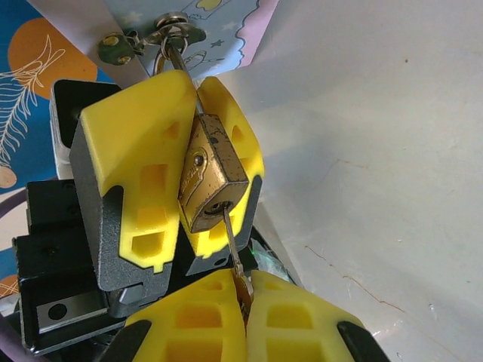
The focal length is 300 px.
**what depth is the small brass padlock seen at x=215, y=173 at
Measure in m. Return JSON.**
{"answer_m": 0.081}

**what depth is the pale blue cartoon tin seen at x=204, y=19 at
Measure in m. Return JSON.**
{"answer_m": 0.109}

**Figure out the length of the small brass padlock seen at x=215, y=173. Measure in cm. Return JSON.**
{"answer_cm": 3.0}

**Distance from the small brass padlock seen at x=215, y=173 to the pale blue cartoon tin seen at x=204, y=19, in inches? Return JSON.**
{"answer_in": 2.5}

